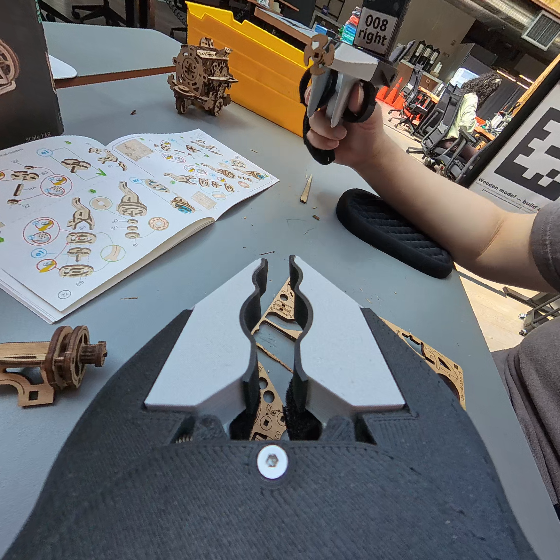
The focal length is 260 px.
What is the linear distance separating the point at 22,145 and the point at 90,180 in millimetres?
58

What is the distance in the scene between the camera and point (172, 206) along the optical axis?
22.6 centimetres

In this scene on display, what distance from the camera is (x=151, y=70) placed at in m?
0.459

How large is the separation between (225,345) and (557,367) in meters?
0.329

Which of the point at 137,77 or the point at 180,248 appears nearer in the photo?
the point at 180,248

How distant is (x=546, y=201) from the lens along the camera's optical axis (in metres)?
0.638

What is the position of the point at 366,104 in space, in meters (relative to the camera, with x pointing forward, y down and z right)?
(0.252, -0.171, 0.084)

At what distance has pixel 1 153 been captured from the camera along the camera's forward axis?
0.643ft

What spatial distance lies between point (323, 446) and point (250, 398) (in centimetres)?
2.9

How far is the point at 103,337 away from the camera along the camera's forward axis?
0.499 feet

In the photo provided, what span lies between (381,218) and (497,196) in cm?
56.3

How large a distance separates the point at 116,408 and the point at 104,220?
17.7 cm

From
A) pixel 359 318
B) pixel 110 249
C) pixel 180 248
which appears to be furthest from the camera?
pixel 180 248

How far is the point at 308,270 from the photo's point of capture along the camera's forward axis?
11.8 centimetres

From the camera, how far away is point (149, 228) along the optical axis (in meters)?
0.202

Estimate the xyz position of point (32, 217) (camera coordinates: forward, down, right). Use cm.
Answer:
(17.8, -4.3, -17.0)

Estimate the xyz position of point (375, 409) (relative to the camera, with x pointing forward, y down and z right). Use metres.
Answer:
(0.063, 0.032, 0.024)

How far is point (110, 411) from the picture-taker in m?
0.063

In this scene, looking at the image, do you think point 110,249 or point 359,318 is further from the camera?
point 110,249

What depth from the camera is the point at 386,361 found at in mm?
74

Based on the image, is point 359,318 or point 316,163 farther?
point 316,163

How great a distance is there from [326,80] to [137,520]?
1.062 ft

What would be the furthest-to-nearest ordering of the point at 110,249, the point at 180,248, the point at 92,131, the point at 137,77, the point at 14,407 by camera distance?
the point at 137,77
the point at 92,131
the point at 180,248
the point at 110,249
the point at 14,407
